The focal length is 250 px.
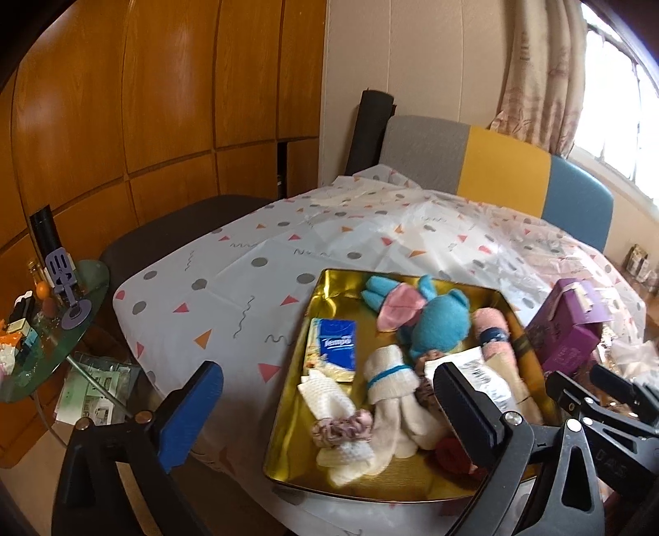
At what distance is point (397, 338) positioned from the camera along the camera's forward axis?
0.31 metres

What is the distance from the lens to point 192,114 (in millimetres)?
670

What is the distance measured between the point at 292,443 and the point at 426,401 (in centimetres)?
13.0

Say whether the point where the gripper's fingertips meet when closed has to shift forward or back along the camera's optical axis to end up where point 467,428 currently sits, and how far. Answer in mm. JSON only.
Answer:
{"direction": "back", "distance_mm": 60}

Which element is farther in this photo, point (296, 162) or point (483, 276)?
point (296, 162)

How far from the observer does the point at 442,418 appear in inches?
7.62

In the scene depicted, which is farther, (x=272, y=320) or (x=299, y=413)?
(x=272, y=320)

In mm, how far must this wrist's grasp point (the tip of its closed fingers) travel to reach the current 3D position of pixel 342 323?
163

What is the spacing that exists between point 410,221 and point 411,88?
97.9cm

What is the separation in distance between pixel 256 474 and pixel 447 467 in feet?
0.56

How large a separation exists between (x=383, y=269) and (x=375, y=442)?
0.30 m

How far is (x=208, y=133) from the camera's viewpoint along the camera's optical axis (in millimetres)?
772

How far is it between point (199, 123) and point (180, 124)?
85 mm

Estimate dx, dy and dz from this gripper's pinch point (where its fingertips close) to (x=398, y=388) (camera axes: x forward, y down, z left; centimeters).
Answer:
(7.7, 5.5, -6.4)

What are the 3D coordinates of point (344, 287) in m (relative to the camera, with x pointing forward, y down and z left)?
(0.366, 0.000, -0.025)

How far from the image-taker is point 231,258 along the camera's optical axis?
467 mm

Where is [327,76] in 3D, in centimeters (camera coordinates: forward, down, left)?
(112.5, -126.7, 0.0)

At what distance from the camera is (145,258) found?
0.47 meters

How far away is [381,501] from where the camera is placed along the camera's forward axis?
0.389ft

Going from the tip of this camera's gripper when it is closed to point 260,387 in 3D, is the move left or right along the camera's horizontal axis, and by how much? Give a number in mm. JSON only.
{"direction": "left", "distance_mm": 71}

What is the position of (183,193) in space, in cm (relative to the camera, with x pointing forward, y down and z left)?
(79.6, -35.7, 54.3)

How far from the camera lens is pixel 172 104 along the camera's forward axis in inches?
22.76

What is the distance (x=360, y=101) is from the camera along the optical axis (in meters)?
1.13

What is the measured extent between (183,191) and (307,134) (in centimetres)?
82.4

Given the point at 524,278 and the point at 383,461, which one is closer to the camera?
the point at 383,461

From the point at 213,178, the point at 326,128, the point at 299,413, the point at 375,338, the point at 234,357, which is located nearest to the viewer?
the point at 299,413

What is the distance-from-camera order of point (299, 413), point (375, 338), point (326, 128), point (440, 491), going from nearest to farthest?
point (440, 491)
point (299, 413)
point (375, 338)
point (326, 128)
